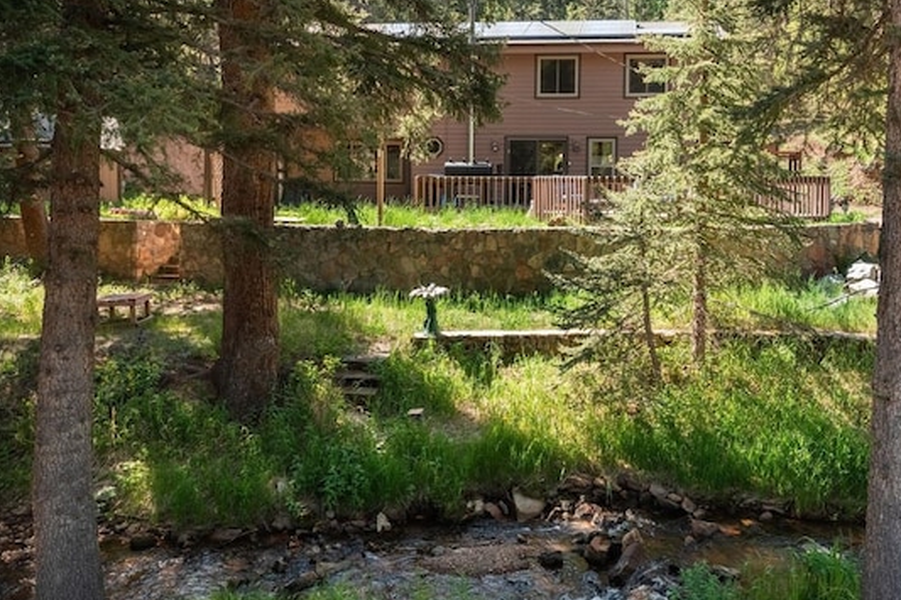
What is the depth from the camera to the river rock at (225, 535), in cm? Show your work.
Edge pixels: (209, 537), (243, 534)
Real span across the line of sight ~ 32.7 cm
Span in the image = sqrt((243 - 209)**2 + (537 - 534)**2) = 34 px
Focal length ~ 850 px
Distance from the camera = focal length * real span / span in the image = 850 * 32.7 / 34 = 817.5 cm
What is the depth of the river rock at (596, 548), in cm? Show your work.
Edge pixels: (598, 533), (598, 568)
Real span across the line of sight ~ 31.9 cm
Span in the image = 568 - 533 = 35 px
Distance from the camera = focal length * real span / span in the image = 850 * 31.9 / 35 = 774.7 cm
